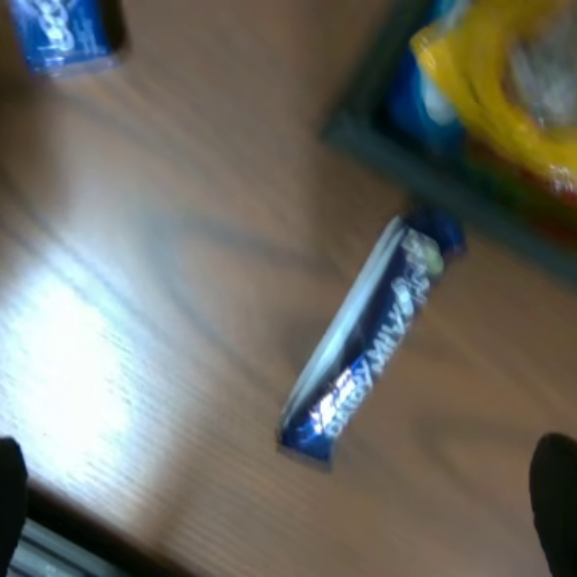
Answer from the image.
Operator: Up or down relative to the camera picture to get the arm pointing at the blue Eclipse gum box at pixel (69, 47)? Reply in plain English.
Robot: Go up.
Operator: In the left-right direction, how far is the blue Eclipse gum box at pixel (69, 47) from the fingers in cm? Reply in plain English.
Robot: It comes to 9 centimetres left.
Operator: right shift needed to reach the long dark-blue milk-chocolate packet at pixel (419, 247)? True or false?
Robot: true
Operator: Along the line the hand is pointing, how far ahead of the fingertips does the long dark-blue milk-chocolate packet at pixel (419, 247) lie in cm? Reply in plain English.
Robot: Roughly 17 centimetres ahead of the tips.
Operator: How far must you still advance to be level with the blue Eclipse gum box at pixel (69, 47) in cm? Reply in plain English.
Robot: 18 centimetres more.
